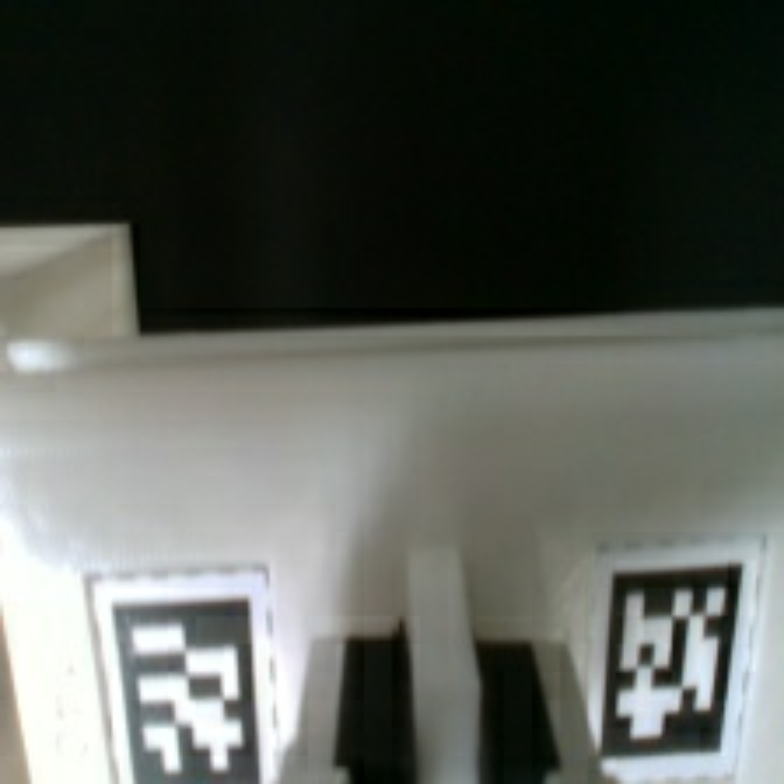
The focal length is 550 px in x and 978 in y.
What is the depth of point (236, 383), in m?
0.076
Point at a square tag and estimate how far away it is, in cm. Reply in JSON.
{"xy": [187, 659], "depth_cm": 8.3}
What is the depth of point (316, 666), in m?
0.080
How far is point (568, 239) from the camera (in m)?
0.131
